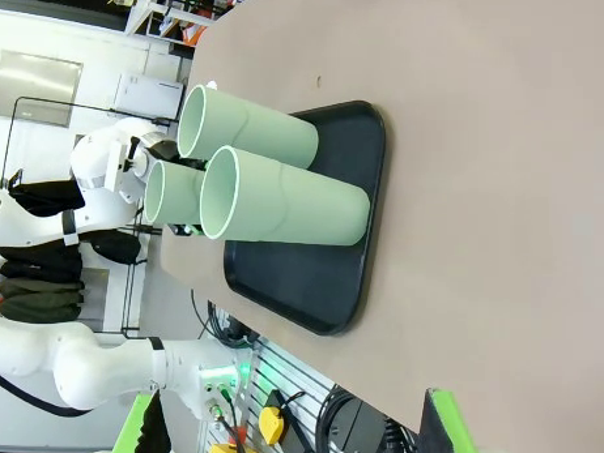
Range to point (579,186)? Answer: 0.302 m.
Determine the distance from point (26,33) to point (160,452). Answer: 4.599 m.
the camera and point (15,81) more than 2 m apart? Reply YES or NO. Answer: YES.
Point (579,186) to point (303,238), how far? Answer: 0.261 m.
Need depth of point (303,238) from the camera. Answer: 0.466 m.
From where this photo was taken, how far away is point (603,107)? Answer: 0.288 m.
